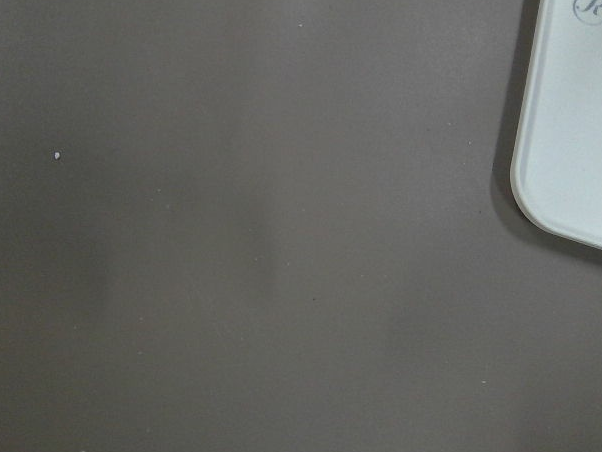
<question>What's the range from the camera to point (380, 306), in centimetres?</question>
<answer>The depth of point (380, 306) is 26.7 centimetres.</answer>
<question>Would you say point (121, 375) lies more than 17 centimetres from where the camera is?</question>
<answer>yep</answer>
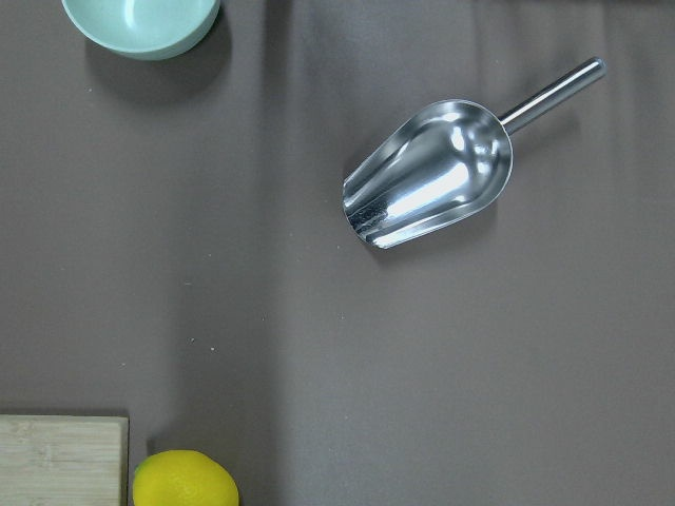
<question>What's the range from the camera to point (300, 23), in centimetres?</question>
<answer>The depth of point (300, 23) is 45.3 centimetres.</answer>
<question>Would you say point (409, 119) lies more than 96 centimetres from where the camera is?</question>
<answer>nope</answer>
